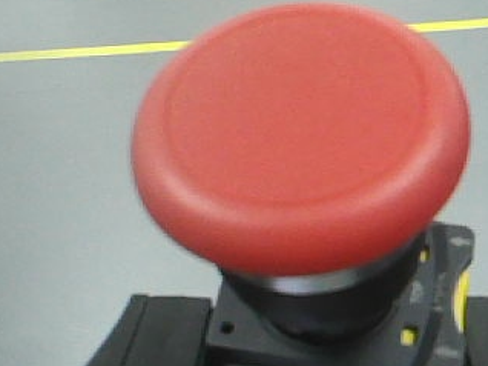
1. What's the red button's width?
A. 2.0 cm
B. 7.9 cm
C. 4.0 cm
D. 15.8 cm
C
